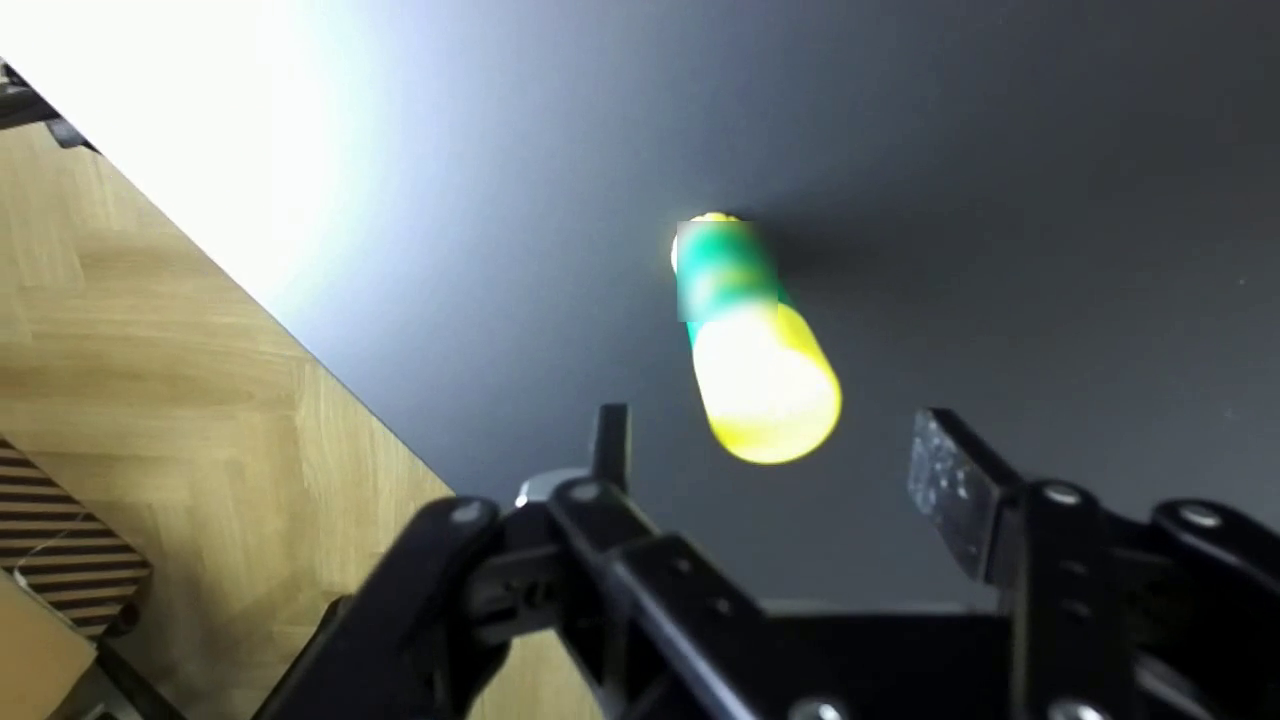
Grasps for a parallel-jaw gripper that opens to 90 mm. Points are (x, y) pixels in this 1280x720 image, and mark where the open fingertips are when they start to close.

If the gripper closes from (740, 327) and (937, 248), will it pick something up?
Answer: No

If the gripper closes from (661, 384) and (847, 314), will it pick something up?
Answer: Yes

